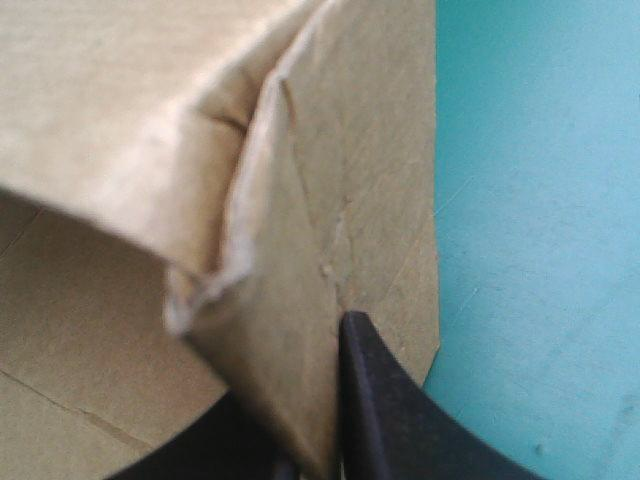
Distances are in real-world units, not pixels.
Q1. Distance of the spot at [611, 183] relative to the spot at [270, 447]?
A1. approximately 218 millimetres

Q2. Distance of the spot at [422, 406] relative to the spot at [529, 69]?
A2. approximately 234 millimetres

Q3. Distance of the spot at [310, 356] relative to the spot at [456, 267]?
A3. approximately 165 millimetres

